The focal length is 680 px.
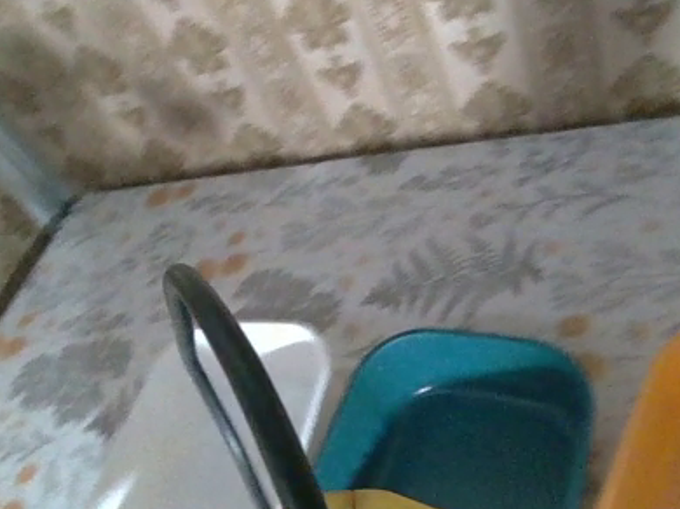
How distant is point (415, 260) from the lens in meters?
0.615

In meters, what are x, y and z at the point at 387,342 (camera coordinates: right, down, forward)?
(0.034, 0.062, 0.480)

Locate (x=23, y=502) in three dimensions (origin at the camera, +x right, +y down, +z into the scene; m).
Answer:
(-0.285, 0.224, 0.608)

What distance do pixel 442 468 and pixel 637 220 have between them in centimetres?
25.7

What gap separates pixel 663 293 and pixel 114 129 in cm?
65.1

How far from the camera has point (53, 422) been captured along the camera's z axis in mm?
663

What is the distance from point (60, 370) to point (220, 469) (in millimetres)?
262

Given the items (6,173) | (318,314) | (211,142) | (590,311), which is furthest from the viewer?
(6,173)

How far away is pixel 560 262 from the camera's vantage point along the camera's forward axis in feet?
1.806

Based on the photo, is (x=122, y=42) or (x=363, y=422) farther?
(x=122, y=42)

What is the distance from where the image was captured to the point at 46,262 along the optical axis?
0.862 metres

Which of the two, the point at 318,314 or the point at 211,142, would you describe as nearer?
the point at 318,314

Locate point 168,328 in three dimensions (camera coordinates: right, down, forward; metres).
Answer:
(-0.173, 0.075, 0.687)

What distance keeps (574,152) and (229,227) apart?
36.9cm

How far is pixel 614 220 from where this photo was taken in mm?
557

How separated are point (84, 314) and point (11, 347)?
9.7cm

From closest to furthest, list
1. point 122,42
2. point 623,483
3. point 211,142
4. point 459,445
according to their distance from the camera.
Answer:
point 623,483 → point 459,445 → point 122,42 → point 211,142

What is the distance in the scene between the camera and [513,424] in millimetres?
472

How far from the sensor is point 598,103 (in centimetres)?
63.6

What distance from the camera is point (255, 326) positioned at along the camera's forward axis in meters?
0.558

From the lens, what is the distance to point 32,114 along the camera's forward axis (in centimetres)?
86.4

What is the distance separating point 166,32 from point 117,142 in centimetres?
20.3

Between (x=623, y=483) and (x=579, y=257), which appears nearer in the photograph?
(x=623, y=483)
